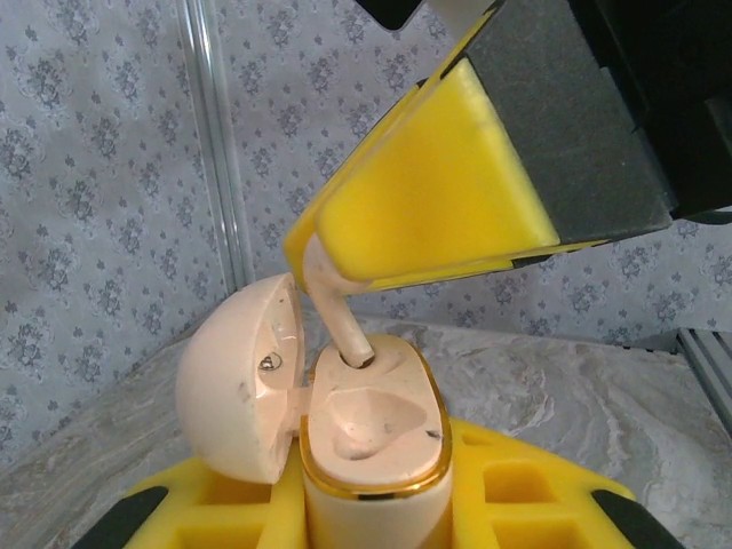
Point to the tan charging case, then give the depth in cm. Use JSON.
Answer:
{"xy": [372, 429], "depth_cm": 6.8}

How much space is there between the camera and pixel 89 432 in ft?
1.631

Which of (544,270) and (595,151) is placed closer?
(595,151)

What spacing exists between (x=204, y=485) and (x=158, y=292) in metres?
0.675

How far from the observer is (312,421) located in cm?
6.6

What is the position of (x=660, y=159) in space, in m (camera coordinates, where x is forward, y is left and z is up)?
(0.099, -0.064, 0.026)

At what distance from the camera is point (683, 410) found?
500 mm

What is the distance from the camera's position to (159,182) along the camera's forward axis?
2.146ft

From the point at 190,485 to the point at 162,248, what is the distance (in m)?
0.675

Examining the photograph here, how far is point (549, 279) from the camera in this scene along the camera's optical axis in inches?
26.98

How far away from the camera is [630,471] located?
0.426 meters

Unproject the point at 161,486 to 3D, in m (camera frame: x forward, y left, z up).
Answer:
(0.063, 0.030, -0.030)

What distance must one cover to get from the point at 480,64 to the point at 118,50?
25.67 inches

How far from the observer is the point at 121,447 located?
476 millimetres

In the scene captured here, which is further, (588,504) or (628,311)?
(628,311)

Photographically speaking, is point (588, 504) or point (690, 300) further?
point (690, 300)

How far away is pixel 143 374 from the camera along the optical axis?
0.594m
